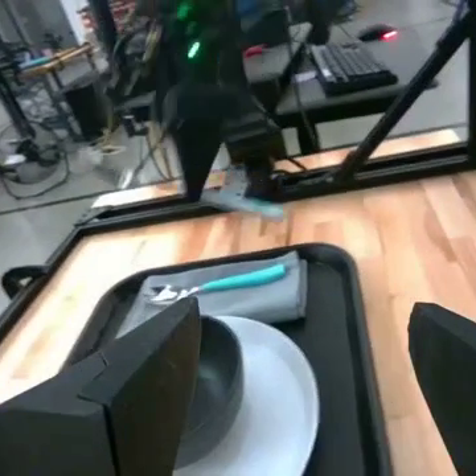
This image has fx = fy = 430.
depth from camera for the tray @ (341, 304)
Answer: 0.495 meters
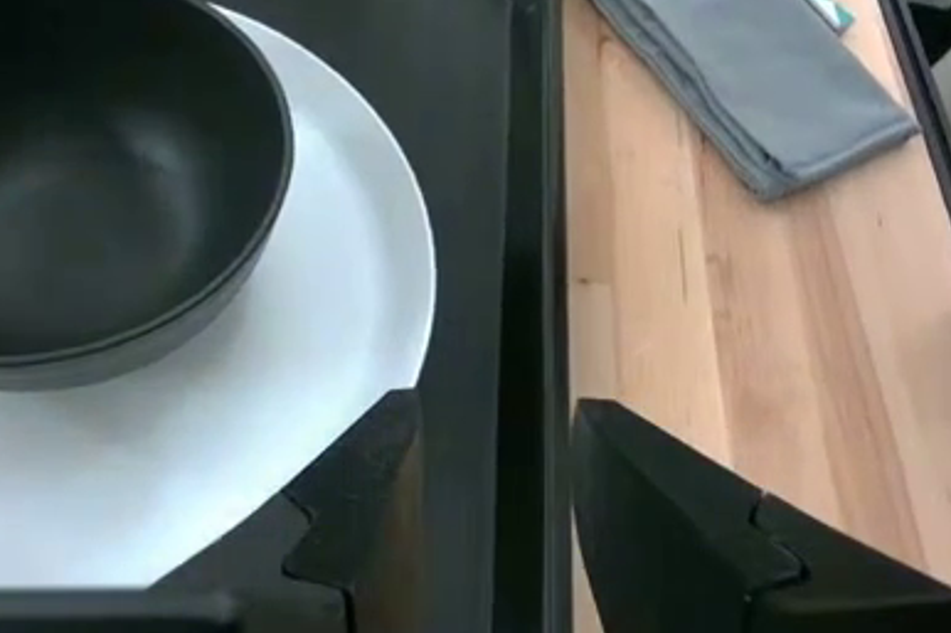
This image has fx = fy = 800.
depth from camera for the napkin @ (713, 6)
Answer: 0.445 meters
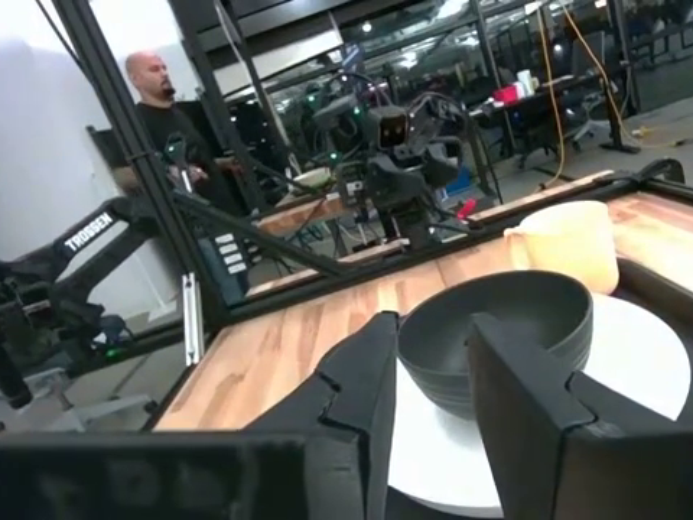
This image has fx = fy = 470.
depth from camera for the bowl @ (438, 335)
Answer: 0.405 meters
